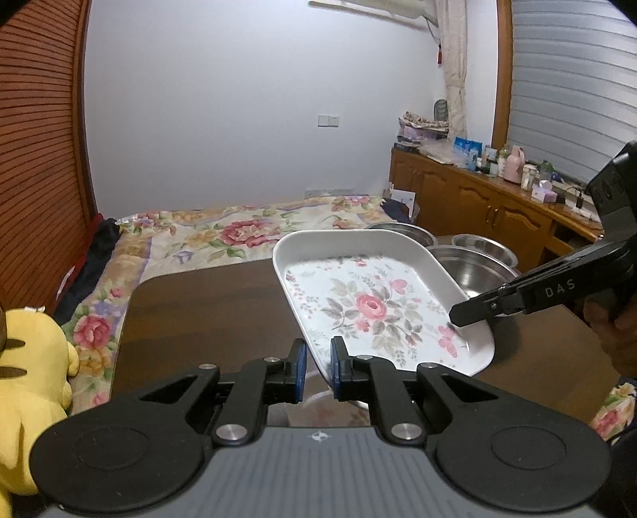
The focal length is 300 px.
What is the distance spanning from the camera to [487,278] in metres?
0.417

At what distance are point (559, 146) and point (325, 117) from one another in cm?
171.8

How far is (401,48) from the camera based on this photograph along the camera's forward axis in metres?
1.880

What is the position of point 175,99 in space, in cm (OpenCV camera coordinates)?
(-102.3, -122.4, 160.2)

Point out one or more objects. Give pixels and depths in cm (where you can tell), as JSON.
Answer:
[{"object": "dark wooden counter", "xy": [207, 311], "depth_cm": 37.3}, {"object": "yellow plush toy", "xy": [28, 383]}]

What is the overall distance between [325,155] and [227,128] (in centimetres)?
80.5

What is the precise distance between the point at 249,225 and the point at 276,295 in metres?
0.964

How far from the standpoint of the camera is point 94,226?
97.4 cm

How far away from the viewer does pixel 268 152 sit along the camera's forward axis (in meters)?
2.058

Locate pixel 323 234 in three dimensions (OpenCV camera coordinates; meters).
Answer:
(0.001, -0.034, 0.240)

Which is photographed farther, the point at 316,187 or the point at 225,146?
the point at 316,187

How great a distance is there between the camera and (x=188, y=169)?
1.903 metres

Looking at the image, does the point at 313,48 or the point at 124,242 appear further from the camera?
the point at 313,48

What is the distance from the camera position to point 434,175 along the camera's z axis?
1.923m

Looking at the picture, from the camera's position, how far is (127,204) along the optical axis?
184.4cm

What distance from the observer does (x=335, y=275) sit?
0.765 ft

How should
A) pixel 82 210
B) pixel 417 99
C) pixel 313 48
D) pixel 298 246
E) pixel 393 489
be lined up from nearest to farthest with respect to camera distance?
1. pixel 393 489
2. pixel 298 246
3. pixel 82 210
4. pixel 313 48
5. pixel 417 99

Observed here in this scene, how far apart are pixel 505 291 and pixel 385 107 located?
2449 mm
